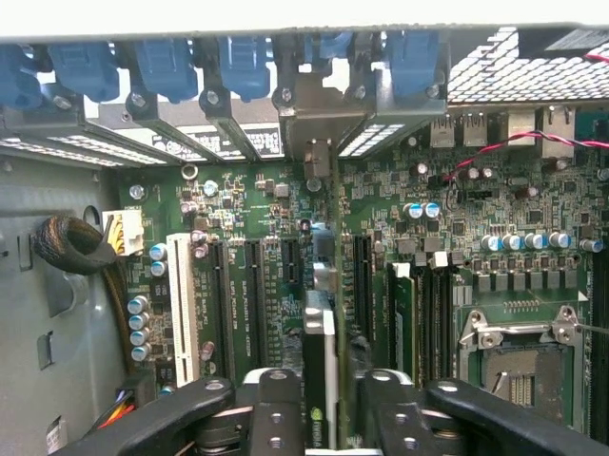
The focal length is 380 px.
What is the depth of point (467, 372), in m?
0.223
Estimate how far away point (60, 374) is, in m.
0.165
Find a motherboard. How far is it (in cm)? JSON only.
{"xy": [463, 275], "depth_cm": 22.0}
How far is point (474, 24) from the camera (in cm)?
6.5
